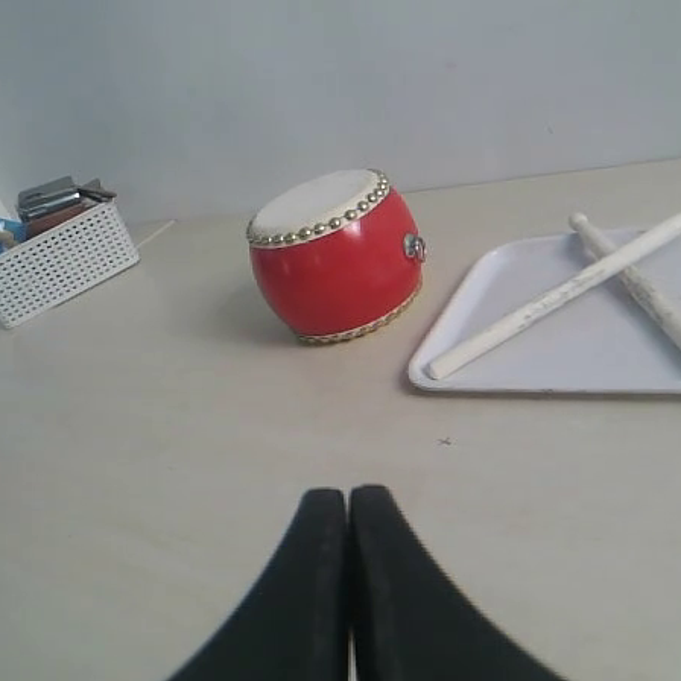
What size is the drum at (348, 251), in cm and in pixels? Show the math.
Actual size ≈ 13.6 cm
Endpoints: (263, 294), (412, 219)
Apparent size = sqrt((412 - 263)^2 + (294 - 219)^2) = 167 px
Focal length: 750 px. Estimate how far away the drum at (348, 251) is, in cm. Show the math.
Depth = focal length * actual size / apparent size = 750 * 13.6 / 167 = 61.1 cm
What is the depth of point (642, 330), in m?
0.475
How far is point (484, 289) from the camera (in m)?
0.597
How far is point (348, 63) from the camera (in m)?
0.806
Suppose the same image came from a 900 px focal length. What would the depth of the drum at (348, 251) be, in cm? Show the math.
Depth = focal length * actual size / apparent size = 900 * 13.6 / 167 = 73.3 cm
